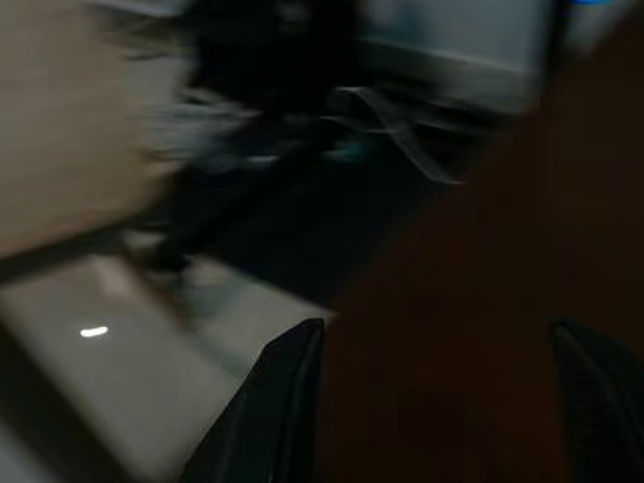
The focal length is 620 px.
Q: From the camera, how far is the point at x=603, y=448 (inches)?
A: 3.0 in
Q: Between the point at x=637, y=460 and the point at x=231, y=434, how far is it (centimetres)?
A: 4.9 cm
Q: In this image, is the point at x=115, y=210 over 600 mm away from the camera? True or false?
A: False
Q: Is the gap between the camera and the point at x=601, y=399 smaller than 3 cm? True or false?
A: False
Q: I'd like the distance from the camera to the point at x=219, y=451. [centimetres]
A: 7.5 cm
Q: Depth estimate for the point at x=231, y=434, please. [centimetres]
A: 7.7 cm
